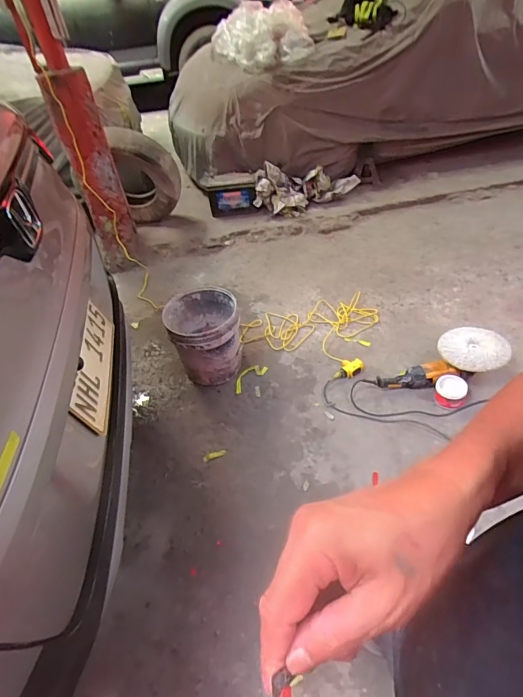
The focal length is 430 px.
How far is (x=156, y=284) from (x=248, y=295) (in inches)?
20.69

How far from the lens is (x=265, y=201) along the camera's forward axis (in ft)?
8.102

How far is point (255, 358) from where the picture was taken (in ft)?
6.058

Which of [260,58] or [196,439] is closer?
[196,439]

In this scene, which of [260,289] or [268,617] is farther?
[260,289]

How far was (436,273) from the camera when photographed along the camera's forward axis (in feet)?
7.033

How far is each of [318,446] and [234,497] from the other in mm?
338

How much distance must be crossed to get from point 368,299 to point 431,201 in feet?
3.145

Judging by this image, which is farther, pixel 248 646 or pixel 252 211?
pixel 252 211

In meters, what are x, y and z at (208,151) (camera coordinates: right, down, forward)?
(-0.315, -1.163, 2.515)

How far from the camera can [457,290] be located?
6.695 feet

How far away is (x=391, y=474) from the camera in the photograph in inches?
57.61

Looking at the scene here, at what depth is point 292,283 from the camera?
2163mm

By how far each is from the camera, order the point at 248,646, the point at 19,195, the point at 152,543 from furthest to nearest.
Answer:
the point at 152,543, the point at 248,646, the point at 19,195

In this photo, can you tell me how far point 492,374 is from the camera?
5.097 ft

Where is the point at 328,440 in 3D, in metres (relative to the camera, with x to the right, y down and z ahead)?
(0.243, 0.333, 1.540)

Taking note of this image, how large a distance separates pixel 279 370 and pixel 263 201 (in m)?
1.175

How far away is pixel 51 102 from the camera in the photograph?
1.745 metres

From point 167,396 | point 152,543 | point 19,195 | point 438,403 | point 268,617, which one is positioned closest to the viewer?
point 268,617

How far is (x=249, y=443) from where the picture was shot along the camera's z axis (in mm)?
1558

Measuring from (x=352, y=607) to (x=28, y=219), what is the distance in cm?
80.5

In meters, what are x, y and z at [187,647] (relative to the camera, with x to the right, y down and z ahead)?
(-0.197, 0.796, 1.133)

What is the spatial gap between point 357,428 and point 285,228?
4.380 feet
